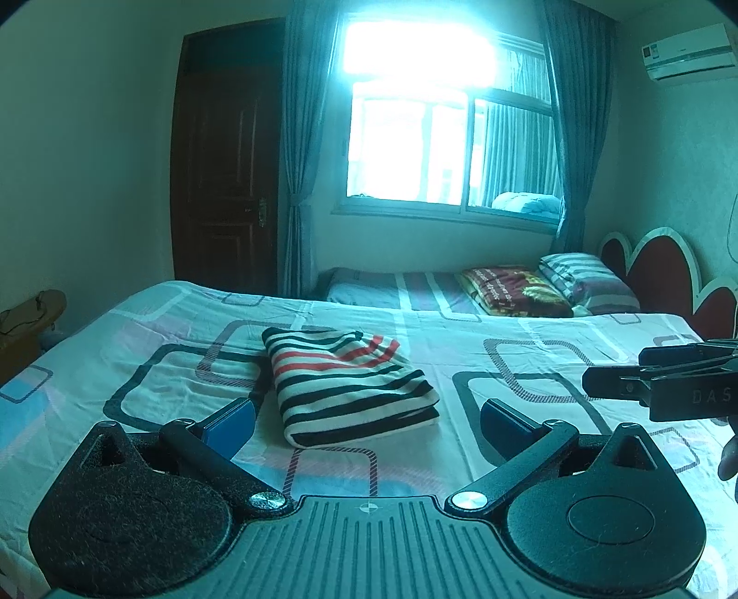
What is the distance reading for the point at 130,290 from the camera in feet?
6.146

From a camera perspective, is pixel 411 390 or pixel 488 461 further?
pixel 411 390

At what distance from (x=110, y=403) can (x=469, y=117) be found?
241.9 cm

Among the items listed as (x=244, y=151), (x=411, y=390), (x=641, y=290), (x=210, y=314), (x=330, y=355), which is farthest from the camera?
(x=244, y=151)

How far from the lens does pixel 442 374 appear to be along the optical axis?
24.20 inches

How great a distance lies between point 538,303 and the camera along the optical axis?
5.295 ft

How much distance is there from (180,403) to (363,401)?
11.39 inches

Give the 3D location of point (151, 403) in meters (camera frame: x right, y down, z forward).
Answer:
(-0.341, 0.130, 0.453)

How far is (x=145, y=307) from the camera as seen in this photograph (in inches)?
27.78

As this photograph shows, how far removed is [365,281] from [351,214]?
46.9cm

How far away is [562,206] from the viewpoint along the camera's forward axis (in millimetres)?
2106

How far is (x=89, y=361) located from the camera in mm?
481

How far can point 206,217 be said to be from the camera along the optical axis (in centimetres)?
215.3

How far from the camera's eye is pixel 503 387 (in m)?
0.579

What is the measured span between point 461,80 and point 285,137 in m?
1.251

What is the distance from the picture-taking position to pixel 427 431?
1.544 feet

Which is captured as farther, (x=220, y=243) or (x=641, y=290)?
(x=220, y=243)

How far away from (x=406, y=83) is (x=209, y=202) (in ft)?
5.128

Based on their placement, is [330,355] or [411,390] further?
[330,355]

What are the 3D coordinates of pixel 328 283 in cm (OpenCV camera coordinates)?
(-26.1, -23.4, 218.3)

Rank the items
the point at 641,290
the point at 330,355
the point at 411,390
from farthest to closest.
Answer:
the point at 641,290 → the point at 330,355 → the point at 411,390

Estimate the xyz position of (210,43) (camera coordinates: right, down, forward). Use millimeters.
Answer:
(-1145, -1995, 1680)

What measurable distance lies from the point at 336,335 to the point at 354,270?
1.621 meters
